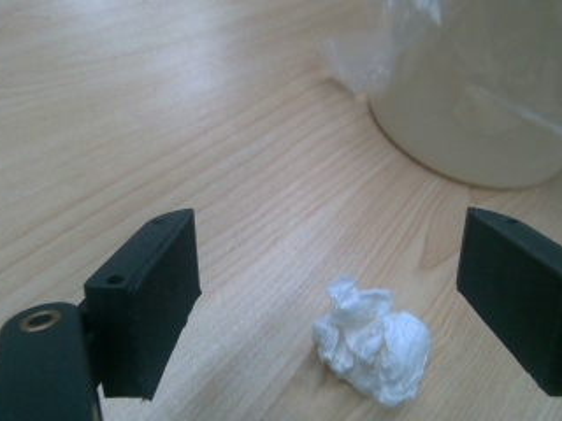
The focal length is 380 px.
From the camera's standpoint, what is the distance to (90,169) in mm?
189

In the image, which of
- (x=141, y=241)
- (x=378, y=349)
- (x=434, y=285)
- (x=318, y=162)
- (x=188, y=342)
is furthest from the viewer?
(x=318, y=162)

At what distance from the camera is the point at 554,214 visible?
8.03 inches

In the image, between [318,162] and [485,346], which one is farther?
[318,162]

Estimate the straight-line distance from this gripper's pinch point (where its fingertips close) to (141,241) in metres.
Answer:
0.052

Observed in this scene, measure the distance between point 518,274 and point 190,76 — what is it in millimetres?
217

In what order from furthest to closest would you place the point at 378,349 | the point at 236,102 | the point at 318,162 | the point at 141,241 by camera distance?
the point at 236,102, the point at 318,162, the point at 378,349, the point at 141,241

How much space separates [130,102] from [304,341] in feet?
0.538

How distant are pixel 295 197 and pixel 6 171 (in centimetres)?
14.0

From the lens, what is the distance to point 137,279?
69 millimetres

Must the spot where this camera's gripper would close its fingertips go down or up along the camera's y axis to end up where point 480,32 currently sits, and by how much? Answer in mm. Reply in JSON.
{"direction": "up", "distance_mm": 77}

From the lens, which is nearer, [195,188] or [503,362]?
[503,362]

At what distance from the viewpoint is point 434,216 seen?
0.638 feet

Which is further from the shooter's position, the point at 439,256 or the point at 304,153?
the point at 304,153

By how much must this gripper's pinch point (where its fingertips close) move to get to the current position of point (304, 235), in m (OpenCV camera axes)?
(-0.001, 0.004, 0.066)

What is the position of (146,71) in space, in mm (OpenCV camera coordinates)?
(-83, -87, 238)

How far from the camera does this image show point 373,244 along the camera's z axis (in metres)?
0.181

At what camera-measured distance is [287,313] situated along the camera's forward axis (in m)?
0.157

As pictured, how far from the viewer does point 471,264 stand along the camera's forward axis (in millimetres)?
94

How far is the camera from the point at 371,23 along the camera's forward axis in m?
0.303

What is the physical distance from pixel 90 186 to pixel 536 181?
234 mm

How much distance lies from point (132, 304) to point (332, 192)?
0.143m

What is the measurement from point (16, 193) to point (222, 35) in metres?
0.168

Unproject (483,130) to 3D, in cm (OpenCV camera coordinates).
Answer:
(9.5, -3.8, 17.6)

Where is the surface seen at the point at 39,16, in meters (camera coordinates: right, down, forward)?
(-0.163, -0.131, 0.260)

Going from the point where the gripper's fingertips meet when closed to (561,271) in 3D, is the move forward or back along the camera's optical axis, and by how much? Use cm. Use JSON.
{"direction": "back", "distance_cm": 4.5}

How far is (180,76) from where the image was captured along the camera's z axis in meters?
0.239
